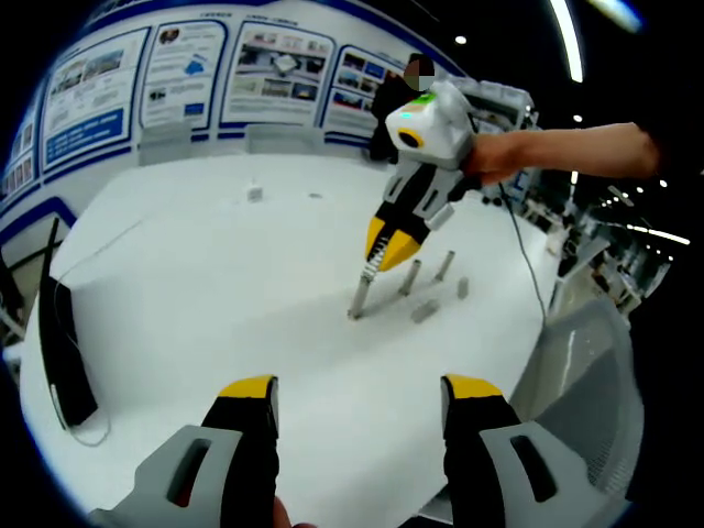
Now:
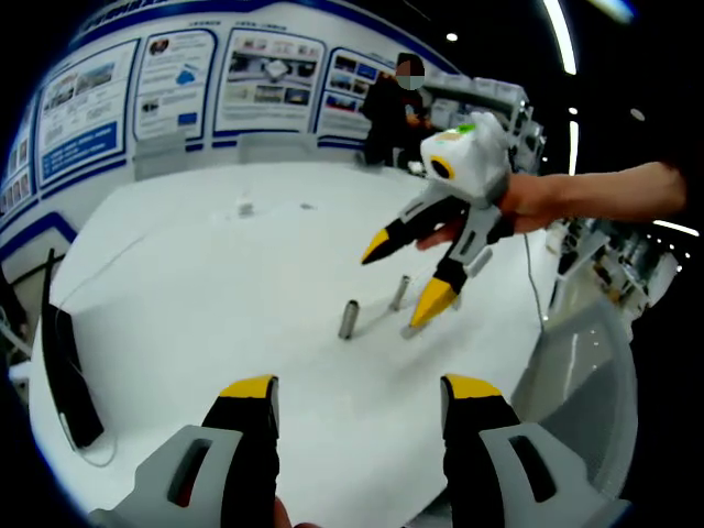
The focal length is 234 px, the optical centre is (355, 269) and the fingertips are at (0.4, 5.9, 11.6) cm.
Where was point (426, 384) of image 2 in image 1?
[427, 372]
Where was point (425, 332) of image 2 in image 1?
[430, 320]
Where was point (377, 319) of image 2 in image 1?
[384, 303]
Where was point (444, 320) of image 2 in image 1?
[449, 310]
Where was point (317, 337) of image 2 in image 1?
[320, 319]
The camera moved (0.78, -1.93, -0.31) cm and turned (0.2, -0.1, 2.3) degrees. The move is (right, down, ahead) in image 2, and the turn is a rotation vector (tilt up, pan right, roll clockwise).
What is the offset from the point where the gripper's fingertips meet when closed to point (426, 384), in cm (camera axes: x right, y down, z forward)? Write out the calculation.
Same point in image 1: (427, 372)
Lens distortion: too large to triangulate
Depth: about 24.3 cm
Right of the camera: about 8.3 cm
Down from the camera: about 13.6 cm
From the fingertips = (right, down, depth) - fingertips = (8.3, 13.6, 24.3) - (0.4, 5.9, 11.6) = (7.9, 7.7, 12.7) cm
Between the fingers? no
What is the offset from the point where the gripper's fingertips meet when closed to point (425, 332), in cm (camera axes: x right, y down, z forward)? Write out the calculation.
Same point in image 1: (430, 320)
Lens distortion: small
Without the rotation = (430, 320) rotated by (-0.2, 0.1, -2.3) degrees = (433, 318)
Shift in y = 318 - 332 = -14 px
Pixels from centre = 318 - 269 = 49 px
Depth = (focal length * move down - pixels from centre * move ahead) / shift = (234 * (-1.93) - 49 * (-0.31)) / (-14) = (-451.62 - (-15.19)) / (-14) = -436.43 / (-14) = 31.2 cm
Right of the camera: about 9.9 cm
Down from the camera: about 8.9 cm
From the fingertips = (right, down, depth) - fingertips = (9.9, 8.9, 31.2) - (0.4, 5.9, 11.6) = (9.5, 3.0, 19.6) cm
Between the fingers? no
